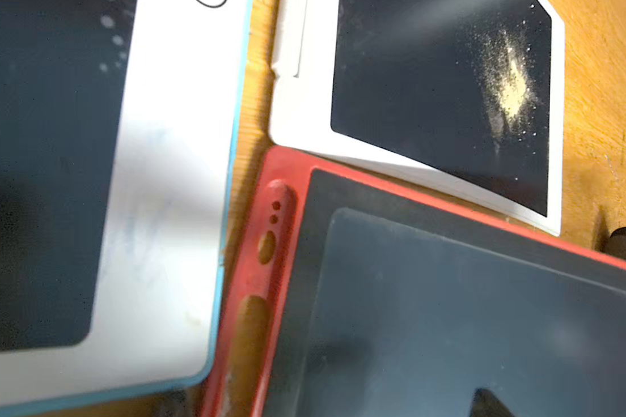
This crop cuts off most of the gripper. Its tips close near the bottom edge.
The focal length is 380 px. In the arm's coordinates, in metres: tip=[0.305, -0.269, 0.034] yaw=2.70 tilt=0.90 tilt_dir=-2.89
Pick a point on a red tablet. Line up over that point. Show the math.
Red tablet: at (428, 302)
Spot straight below the gripper: (300, 395)
Offset right in the image ≈ 0.046 m
Offset up in the image ≈ 0.018 m
Image right, in the arm's axes = (cos(yaw), sin(yaw)) = (cos(2.70), sin(2.70)) = (-0.904, 0.427)
Image up, in the arm's axes = (-sin(yaw), cos(yaw)) = (-0.427, -0.904)
Move = offset right × image right + offset up × image up = 0.046 × (-0.904, 0.427) + 0.018 × (-0.427, -0.904) = (-0.049, 0.003) m
Goal = tip + move = (0.305, -0.269) + (-0.049, 0.003) = (0.256, -0.266) m
Distance to move = √((-0.049)² + 0.003²) = 0.049 m
Lined up already (within 0.02 m)? 0.049 ≥ 0.02, so no
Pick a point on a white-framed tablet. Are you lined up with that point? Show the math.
White-framed tablet: at (421, 52)
Spot straight below the gripper: (300, 395)
Offset right in the image ≈ 0.077 m
Offset up in the image ≈ 0.111 m
Image right, in the arm's axes = (cos(yaw), sin(yaw)) = (cos(2.70), sin(2.70)) = (-0.904, 0.427)
Image up, in the arm's axes = (-sin(yaw), cos(yaw)) = (-0.427, -0.904)
Move = offset right × image right + offset up × image up = 0.077 × (-0.904, 0.427) + 0.111 × (-0.427, -0.904) = (-0.117, -0.067) m
Goal = tip + move = (0.305, -0.269) + (-0.117, -0.067) = (0.188, -0.336) m
Distance to move = √((-0.117)² + (-0.067)²) = 0.135 m
Lined up (within 0.02 m)? 0.135 ≥ 0.02, so no
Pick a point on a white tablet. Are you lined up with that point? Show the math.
White tablet: at (5, 76)
Spot straight below the gripper: (300, 395)
Offset right in the image ≈ -0.062 m
Offset up in the image ≈ 0.070 m
Image right, in the arm's axes = (cos(yaw), sin(yaw)) = (cos(2.70), sin(2.70)) = (-0.904, 0.427)
Image up, in the arm's axes = (-sin(yaw), cos(yaw)) = (-0.427, -0.904)
Move = offset right × image right + offset up × image up = -0.062 × (-0.904, 0.427) + 0.070 × (-0.427, -0.904) = (0.026, -0.090) m
Goal = tip + move = (0.305, -0.269) + (0.026, -0.090) = (0.331, -0.359) m
Distance to move = √(0.026² + (-0.090)²) = 0.094 m
Lined up (within 0.02 m)? 0.094 ≥ 0.02, so no
